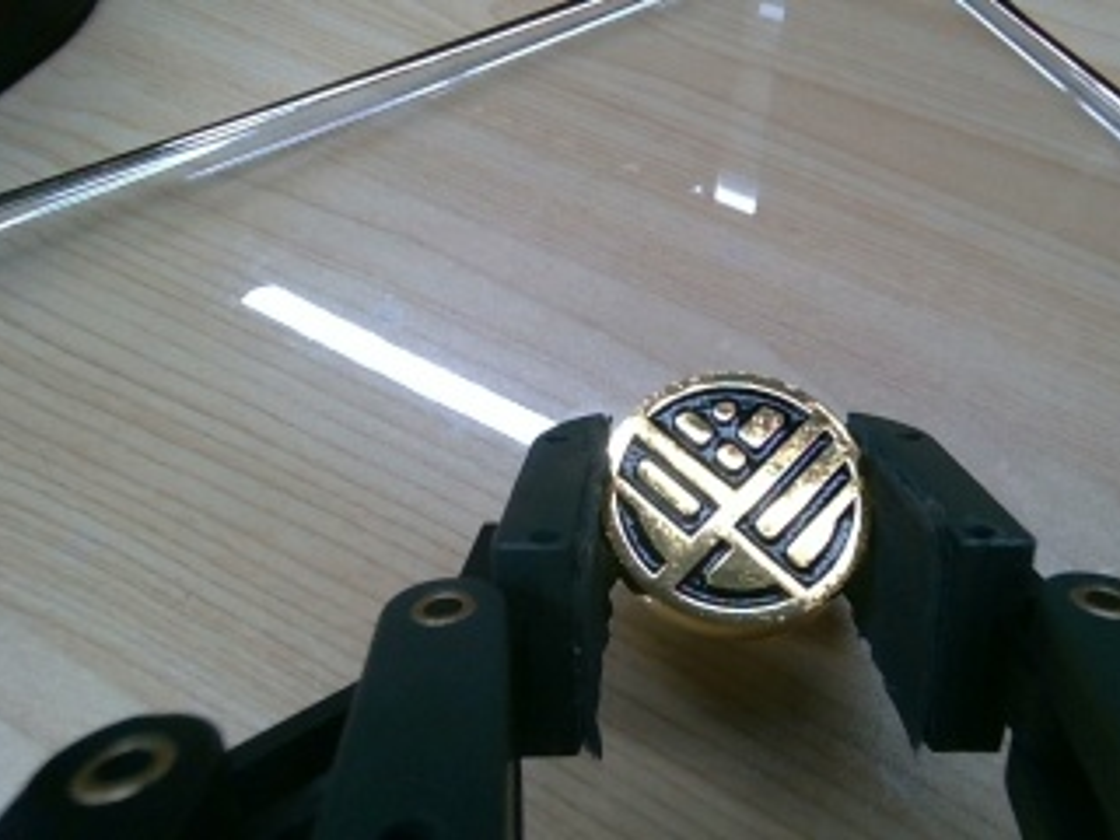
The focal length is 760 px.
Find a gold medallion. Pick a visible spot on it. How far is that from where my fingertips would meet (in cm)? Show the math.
Where the fingertips would meet: at (720, 478), depth ≈ 11.2 cm
Gold medallion: at (736, 530), depth ≈ 8.2 cm
Forward = object depth - fingertip depth = 8.2 - 11.2 = -3.0 cm
Right of the fingertips ≈ -0.1 cm
Down from the fingertips ≈ 0.3 cm
Distance = sqrt(forward^2 + right^2 + down^2) = sqrt((-3.0)^2 + (-0.1)^2 + 0.3^2) = 3.0 cm
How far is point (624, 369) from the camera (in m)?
0.14
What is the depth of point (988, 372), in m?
0.14
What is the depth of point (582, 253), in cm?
14.8
